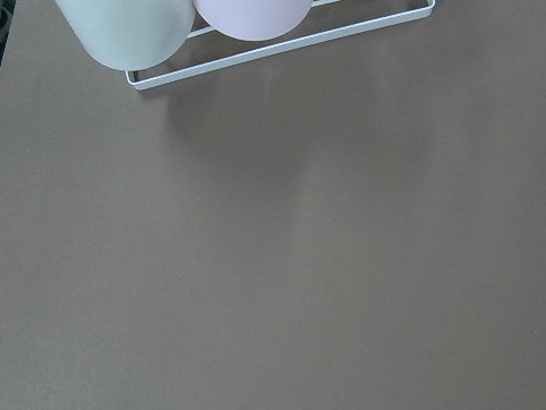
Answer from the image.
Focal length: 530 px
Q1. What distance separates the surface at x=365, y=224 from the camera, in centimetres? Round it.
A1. 38

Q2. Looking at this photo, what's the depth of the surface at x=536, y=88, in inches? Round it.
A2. 15

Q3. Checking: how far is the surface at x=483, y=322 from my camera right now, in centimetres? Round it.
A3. 36

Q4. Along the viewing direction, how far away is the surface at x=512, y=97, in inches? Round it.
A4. 15

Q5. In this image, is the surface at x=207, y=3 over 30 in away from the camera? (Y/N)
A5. N.

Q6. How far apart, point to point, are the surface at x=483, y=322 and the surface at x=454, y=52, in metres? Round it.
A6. 0.19

